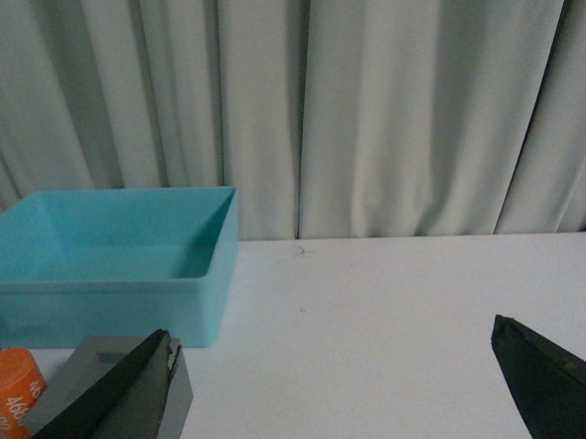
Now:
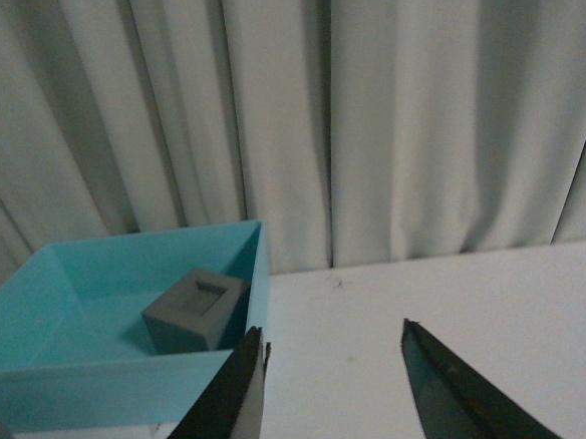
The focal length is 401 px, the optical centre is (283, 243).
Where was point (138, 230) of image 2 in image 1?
[123, 186]
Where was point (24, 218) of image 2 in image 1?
[17, 164]
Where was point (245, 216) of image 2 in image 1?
[222, 184]
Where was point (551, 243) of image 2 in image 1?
[493, 233]
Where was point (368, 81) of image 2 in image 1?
[340, 69]
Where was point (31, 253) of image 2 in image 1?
[19, 197]
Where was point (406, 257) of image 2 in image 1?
[365, 234]
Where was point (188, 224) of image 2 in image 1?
[169, 185]
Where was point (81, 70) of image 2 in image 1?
[86, 31]
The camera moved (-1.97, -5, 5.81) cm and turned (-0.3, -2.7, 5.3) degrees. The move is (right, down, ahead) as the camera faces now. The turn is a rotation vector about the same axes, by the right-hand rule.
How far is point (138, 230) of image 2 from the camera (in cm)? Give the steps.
Match in image 1: (123, 186)
Lens distortion: small
With the camera's turn undone = (123, 186) rotated by (0.3, 2.7, -5.3) degrees = (140, 199)
Shift in y = 199 - 230 = -31 px
Pixels from centre = 199 - 243 = -44 px
Depth = (focal length · move down - pixels from centre · move ahead) / shift = (401 · (-5) - (-44) · 5.81) / (-31) = (-2005 - (-255.64)) / (-31) = -1749.36 / (-31) = 56.4 cm
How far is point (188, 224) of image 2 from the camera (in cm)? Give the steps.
Match in image 1: (169, 185)
Lens distortion: small
With the camera's turn undone = (169, 185) rotated by (0.3, 2.7, -5.3) degrees = (184, 193)
Shift in y = 193 - 224 = -31 px
Pixels from centre = 193 - 243 = -50 px
Depth = (focal length · move down - pixels from centre · move ahead) / shift = (401 · (-5) - (-50) · 5.81) / (-31) = (-2005 - (-290.5)) / (-31) = -1714.5 / (-31) = 55.3 cm
